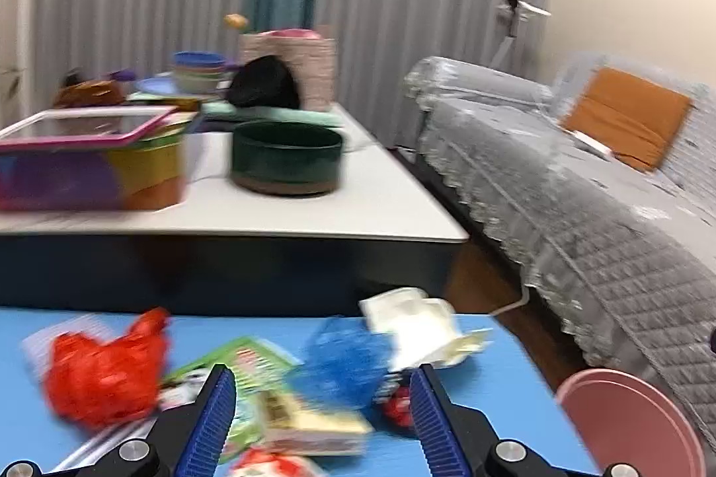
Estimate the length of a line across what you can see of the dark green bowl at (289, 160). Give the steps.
Actual span ~ 12.1 cm
Opposite edges: (232, 155), (340, 163)
Span in pixels = sqrt((340 - 232)**2 + (163 - 155)**2) = 108 px
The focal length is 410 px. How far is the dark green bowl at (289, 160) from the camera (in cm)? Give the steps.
Distance from the camera = focal length * actual span / span in pixels = 410 * 12.1 / 108 = 45.9 cm
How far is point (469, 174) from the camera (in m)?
1.320
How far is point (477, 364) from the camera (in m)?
0.391
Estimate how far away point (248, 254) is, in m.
0.376
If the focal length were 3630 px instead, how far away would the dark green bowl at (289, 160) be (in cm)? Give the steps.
Distance from the camera = focal length * actual span / span in pixels = 3630 * 12.1 / 108 = 406.7 cm
